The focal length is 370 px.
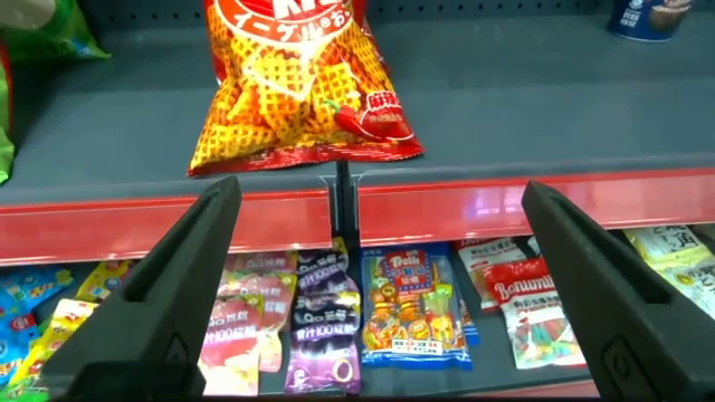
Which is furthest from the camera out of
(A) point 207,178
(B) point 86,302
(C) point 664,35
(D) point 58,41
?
(B) point 86,302

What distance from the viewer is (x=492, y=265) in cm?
61.4

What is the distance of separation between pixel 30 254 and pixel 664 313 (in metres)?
0.31

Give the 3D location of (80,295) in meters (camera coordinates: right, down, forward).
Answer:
(-0.439, 0.139, 0.591)

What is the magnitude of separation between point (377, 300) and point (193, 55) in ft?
1.32

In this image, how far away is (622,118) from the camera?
0.27 meters

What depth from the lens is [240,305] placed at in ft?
1.84

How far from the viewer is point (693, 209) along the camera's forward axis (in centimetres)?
23.9

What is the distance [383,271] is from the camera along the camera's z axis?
59.1cm

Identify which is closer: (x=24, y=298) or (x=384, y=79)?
(x=384, y=79)

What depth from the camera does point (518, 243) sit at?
653 millimetres

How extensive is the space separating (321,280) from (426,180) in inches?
16.14

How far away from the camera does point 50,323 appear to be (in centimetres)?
56.2

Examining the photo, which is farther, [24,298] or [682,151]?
[24,298]

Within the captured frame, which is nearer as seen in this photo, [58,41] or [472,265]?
[58,41]

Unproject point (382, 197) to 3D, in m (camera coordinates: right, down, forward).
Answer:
(0.016, -0.007, 0.223)

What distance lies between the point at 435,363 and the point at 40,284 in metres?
0.64

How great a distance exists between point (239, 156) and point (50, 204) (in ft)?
0.38

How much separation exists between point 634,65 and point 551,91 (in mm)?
108

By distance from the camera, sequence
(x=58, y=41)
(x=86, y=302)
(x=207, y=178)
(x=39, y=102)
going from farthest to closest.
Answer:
(x=86, y=302) → (x=58, y=41) → (x=39, y=102) → (x=207, y=178)

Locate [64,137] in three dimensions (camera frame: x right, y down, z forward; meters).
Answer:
(-0.209, -0.051, 0.265)

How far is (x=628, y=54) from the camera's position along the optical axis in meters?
0.36

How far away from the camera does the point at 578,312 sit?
9.9 centimetres
